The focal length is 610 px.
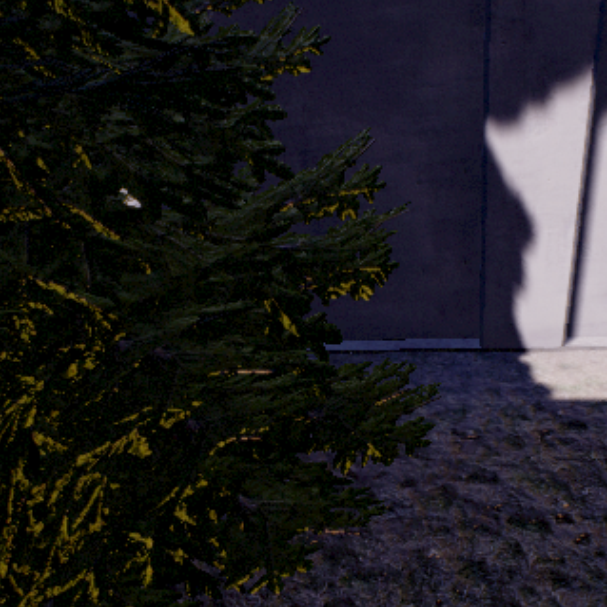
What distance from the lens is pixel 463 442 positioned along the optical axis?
6.12m

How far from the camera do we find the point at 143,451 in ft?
11.7

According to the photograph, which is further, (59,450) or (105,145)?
(105,145)

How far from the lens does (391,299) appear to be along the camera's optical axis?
303 inches

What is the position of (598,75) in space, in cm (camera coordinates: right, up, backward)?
(277, 206, -610)

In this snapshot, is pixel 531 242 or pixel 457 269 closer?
pixel 531 242

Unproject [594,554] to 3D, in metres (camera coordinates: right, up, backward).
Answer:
(2.40, -2.07, -4.67)

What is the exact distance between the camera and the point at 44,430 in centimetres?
391

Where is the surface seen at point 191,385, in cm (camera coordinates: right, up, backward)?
(-55, -42, -297)

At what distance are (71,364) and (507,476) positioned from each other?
4.15 metres

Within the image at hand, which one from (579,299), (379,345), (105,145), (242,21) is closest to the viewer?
(105,145)

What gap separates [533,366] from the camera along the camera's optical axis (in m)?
7.08

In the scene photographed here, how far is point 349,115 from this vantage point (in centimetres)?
680

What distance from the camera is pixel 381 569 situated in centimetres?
487

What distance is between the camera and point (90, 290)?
11.6ft

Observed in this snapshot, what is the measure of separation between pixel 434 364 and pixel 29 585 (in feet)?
16.6

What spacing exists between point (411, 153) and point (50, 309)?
4.65m

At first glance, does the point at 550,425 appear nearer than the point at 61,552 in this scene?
No

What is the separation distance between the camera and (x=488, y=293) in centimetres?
714

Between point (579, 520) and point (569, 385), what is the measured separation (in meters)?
2.00

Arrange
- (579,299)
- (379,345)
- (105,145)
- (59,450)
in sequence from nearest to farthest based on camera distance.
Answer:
(59,450)
(105,145)
(579,299)
(379,345)

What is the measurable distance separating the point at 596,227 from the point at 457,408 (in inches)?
95.8

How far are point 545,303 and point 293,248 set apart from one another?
401 centimetres
